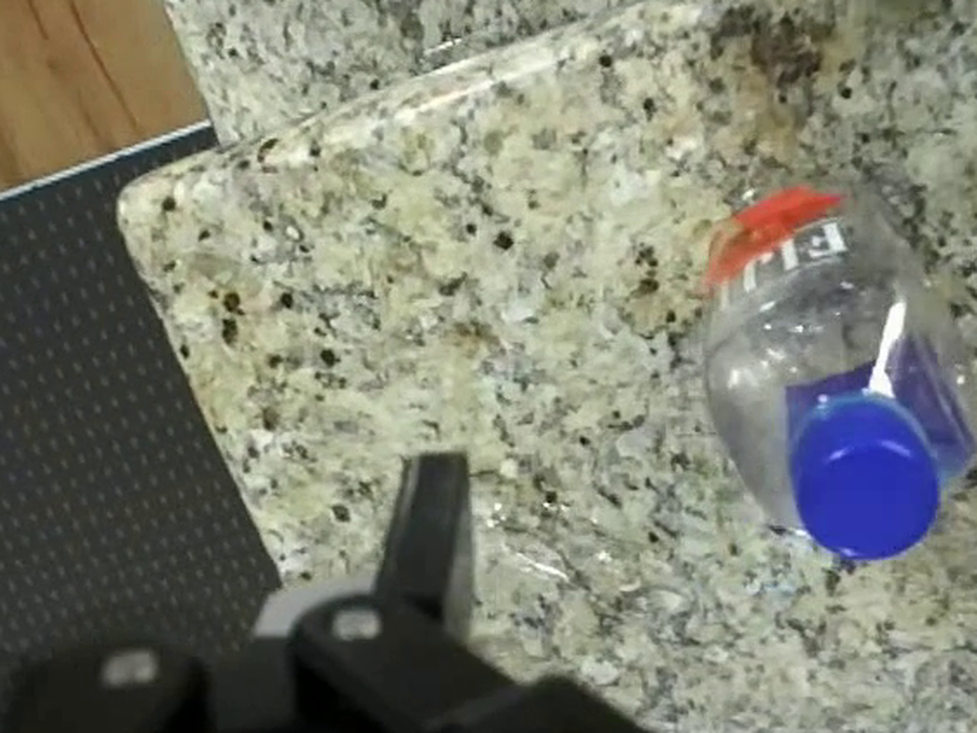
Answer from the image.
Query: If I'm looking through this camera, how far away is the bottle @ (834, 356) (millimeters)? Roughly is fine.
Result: 288 mm.
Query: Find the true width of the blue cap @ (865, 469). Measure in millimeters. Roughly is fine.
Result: About 26 mm, judging by the image.
